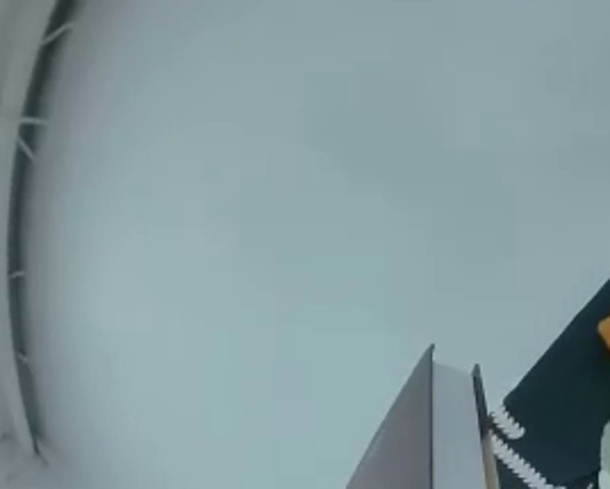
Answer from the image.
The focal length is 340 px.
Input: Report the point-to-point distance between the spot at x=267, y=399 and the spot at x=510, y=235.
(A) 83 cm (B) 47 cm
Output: A
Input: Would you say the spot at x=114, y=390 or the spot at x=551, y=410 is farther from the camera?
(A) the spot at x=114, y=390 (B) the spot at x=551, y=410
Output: A
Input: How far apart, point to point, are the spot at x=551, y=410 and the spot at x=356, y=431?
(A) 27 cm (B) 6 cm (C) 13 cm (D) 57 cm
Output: D
